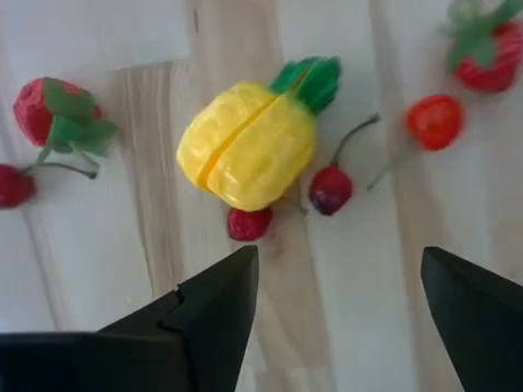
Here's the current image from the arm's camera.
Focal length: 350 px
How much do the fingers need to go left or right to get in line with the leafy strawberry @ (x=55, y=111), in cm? 11.5 cm left, roughly.
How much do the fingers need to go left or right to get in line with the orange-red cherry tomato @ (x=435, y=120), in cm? 4.5 cm right, roughly.
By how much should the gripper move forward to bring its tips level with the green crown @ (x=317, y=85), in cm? About 5.8 cm.
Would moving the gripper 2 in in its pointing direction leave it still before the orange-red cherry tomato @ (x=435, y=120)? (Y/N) Y
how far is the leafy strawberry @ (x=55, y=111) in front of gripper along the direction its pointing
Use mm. It's 50 mm.
